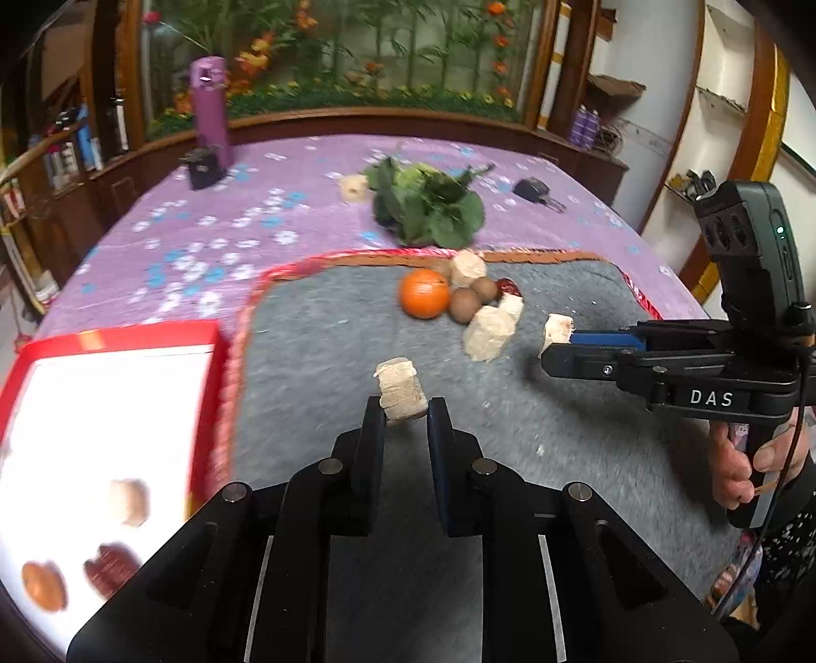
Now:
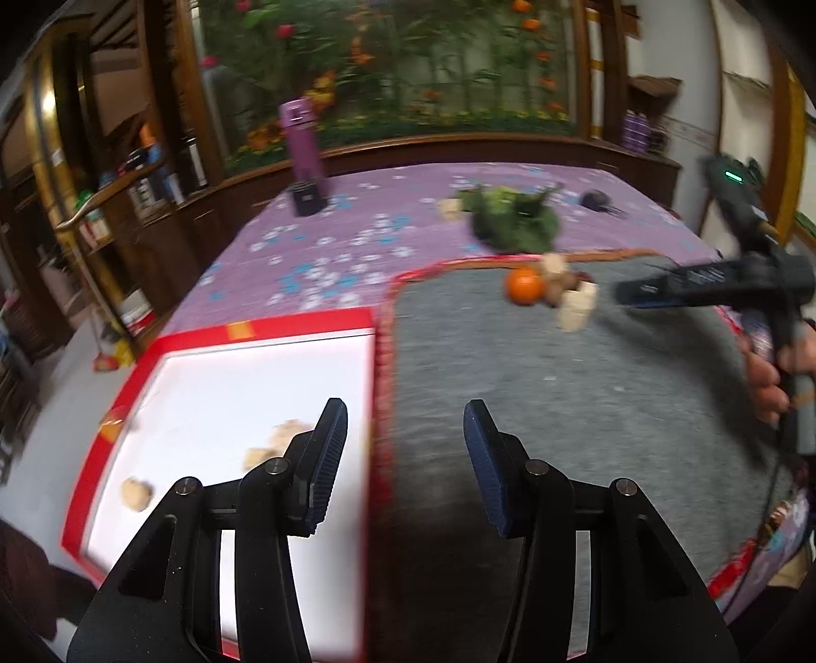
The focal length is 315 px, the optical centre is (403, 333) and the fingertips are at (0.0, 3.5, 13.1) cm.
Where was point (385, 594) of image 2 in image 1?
out of view
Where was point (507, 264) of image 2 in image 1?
[407, 261]
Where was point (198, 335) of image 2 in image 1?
[57, 343]
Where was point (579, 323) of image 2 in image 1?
[492, 352]
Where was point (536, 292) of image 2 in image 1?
[440, 303]
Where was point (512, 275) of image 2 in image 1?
[410, 277]
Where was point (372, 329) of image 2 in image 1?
[218, 347]
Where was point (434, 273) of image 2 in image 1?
[312, 269]
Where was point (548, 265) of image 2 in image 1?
[461, 266]
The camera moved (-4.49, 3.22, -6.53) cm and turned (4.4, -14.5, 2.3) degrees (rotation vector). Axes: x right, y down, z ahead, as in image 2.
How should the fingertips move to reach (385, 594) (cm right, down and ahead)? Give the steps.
Same point in image 1: out of view, so can't triangulate
Depth by eye ~ 12.2 cm
Right of the camera ~ -1.0 cm
Down from the camera ~ 13.7 cm
From the fingertips = (right, down, depth) - fingertips = (-1.0, 13.7, 12.2) - (0.0, 3.5, 13.1) = (-1.0, 10.2, -0.9) cm
Between the fingers? no
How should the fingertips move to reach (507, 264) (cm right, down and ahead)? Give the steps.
Same point in image 1: (407, 261)
Lens distortion: too large to triangulate
Depth by eye ~ 32.4 cm
Right of the camera ~ 11.3 cm
Down from the camera ~ -7.4 cm
From the fingertips = (right, down, depth) - fingertips = (11.3, -7.4, 32.4) - (0.0, 3.5, 13.1) = (11.3, -10.9, 19.3) cm
Between the fingers? no
